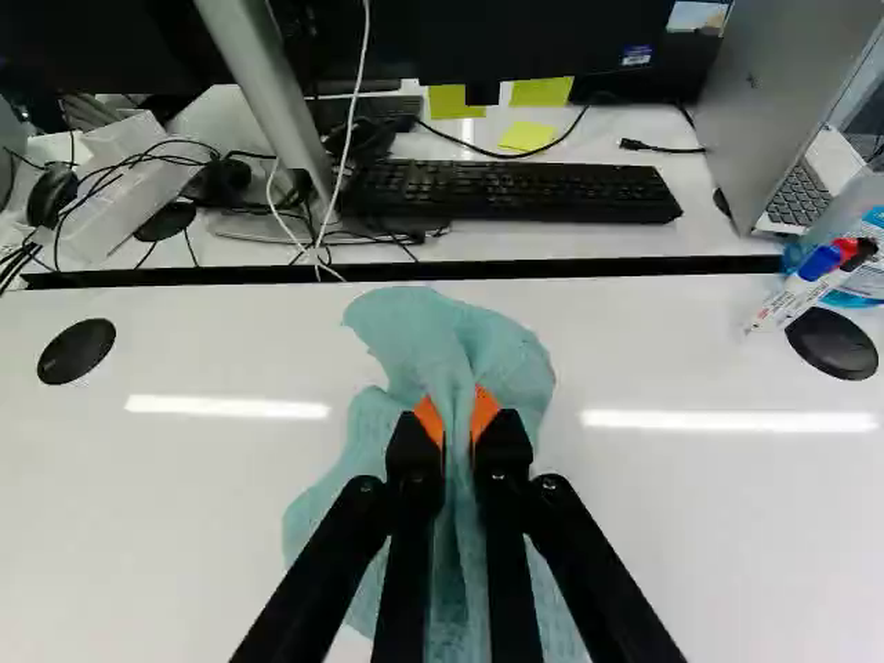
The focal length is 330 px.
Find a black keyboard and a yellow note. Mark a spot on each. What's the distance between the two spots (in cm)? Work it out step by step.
Black keyboard: pixel (394, 187), depth ≈ 44.1 cm
Yellow note: pixel (522, 137), depth ≈ 55.4 cm
Offset in the image plane ≈ 24.0 cm
Depth offset = 55.4 - 44.1 = 11.3 cm
Straight-line distance = √(offset in the image plane² + depth offset²) = √(24.0² + 11.3²) = 26.5 cm
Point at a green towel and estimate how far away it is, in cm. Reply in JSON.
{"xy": [437, 346], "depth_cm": 17.0}
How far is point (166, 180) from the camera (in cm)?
48.3
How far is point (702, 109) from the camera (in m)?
0.514
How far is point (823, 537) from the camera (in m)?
0.242
